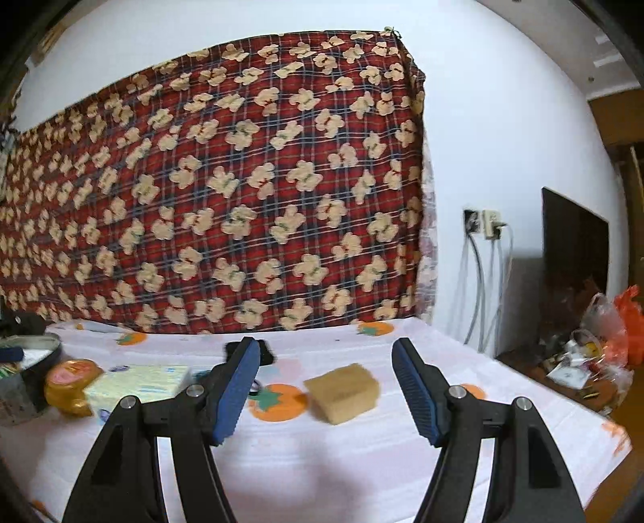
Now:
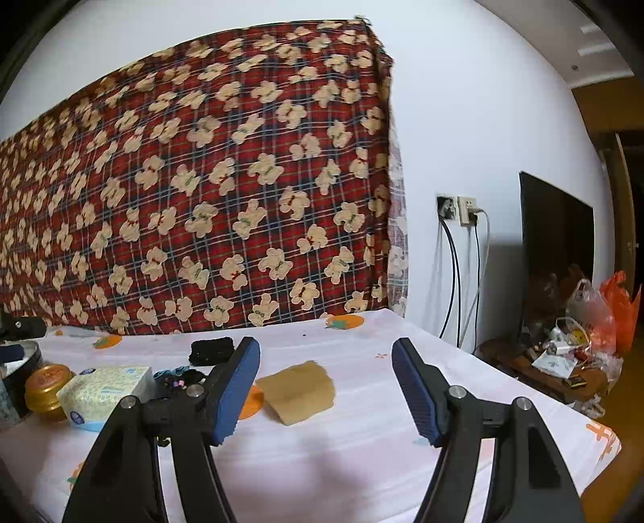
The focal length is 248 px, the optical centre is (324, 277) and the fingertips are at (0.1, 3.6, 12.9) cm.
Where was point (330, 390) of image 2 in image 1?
[375, 392]
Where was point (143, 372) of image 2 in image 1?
[183, 372]
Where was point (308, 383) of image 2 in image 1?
[354, 385]
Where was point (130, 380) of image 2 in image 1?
[171, 379]
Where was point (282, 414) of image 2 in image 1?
[330, 414]
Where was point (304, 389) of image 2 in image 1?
[350, 390]
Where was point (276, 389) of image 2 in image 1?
[323, 390]
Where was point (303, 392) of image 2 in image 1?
[349, 393]
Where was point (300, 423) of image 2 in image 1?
[345, 423]
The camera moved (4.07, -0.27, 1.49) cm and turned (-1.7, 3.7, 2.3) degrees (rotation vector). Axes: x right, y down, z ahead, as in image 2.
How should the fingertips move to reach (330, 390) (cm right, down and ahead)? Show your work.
Same point in image 1: (375, 392)
Lens distortion: too large to triangulate
Depth by eye ≈ 25.3 cm
Right of the camera ≈ 0.6 cm
Down from the camera ≈ 12.5 cm
Offset = (right, down, depth) - fingertips = (0.6, 12.5, 25.3) - (0.1, 3.6, 12.9) = (0.5, 8.9, 12.4) cm
Between the fingers? no
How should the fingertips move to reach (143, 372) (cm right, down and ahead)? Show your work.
Same point in image 1: (183, 372)
Lens distortion: too large to triangulate
Depth by eye ≈ 23.1 cm
Right of the camera ≈ -22.7 cm
Down from the camera ≈ 11.9 cm
Offset = (right, down, depth) - fingertips = (-22.7, 11.9, 23.1) - (0.1, 3.6, 12.9) = (-22.8, 8.3, 10.2) cm
Between the fingers? no
